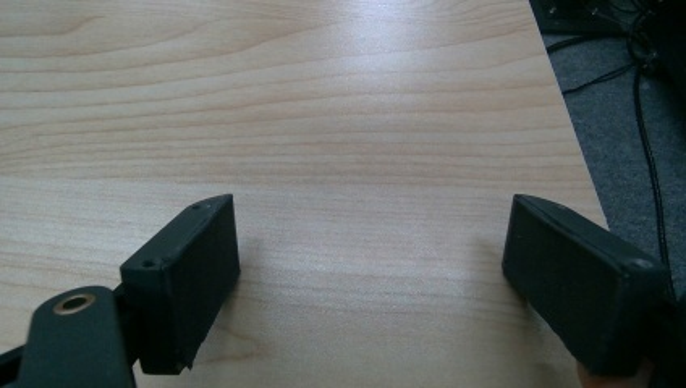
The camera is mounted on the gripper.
is point <450, 253> nearer to camera compared to point <450, 47>
Yes.
In this photo, does point <591, 63> lie less than 800 millimetres from the point the shot was taken from?
No.
how far is point <199, 303> from point <450, 253> in real life
Roughly 72 millimetres.
